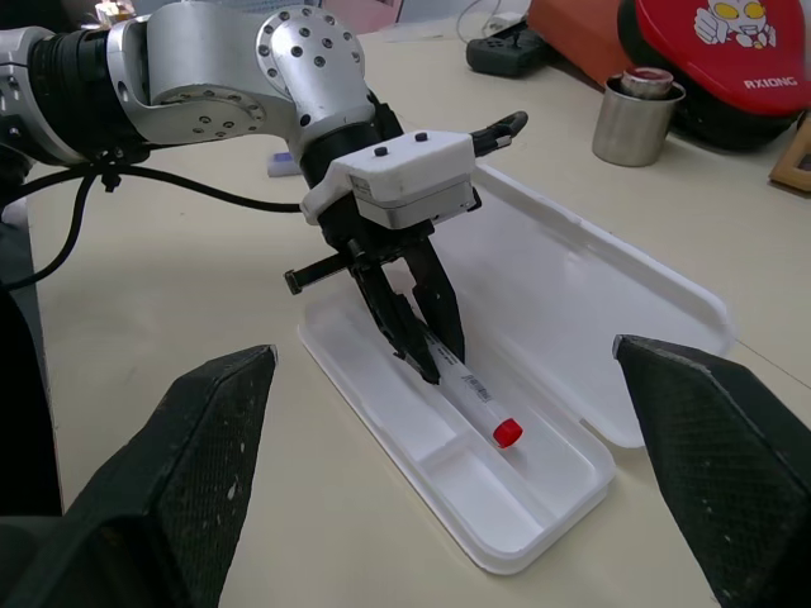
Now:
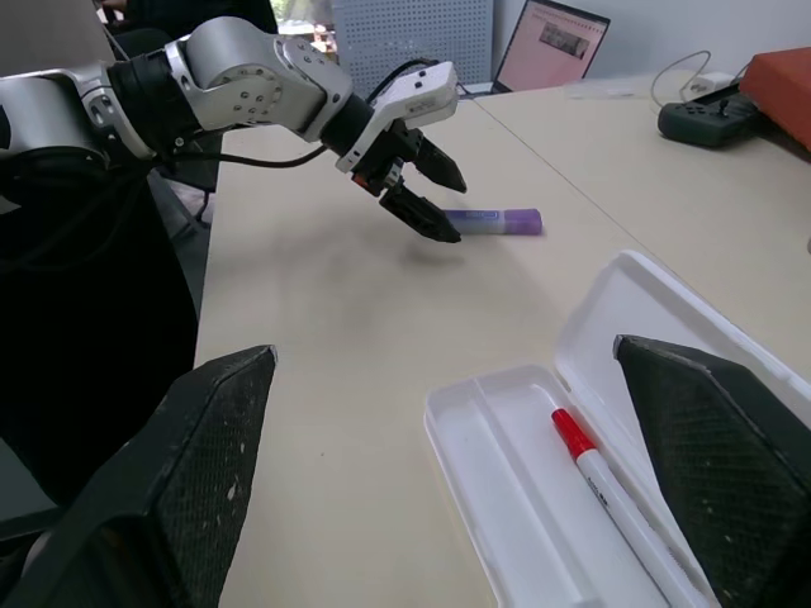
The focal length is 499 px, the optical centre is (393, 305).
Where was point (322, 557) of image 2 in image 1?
hidden
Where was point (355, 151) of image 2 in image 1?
moved
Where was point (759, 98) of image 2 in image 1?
[543, 31]
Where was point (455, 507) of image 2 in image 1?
[344, 402]
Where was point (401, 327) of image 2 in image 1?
[263, 265]
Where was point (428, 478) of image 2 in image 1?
[316, 385]
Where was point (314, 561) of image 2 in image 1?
hidden
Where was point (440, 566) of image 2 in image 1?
[340, 451]
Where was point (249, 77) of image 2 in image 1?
moved
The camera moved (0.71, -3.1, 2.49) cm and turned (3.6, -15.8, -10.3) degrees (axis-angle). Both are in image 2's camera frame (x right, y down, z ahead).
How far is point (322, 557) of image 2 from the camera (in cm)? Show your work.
In image 1: hidden, so can't triangulate
Depth by eye: about 24.9 cm
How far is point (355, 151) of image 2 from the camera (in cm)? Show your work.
In image 1: it moved, so can't triangulate
Depth by eye: about 39.4 cm
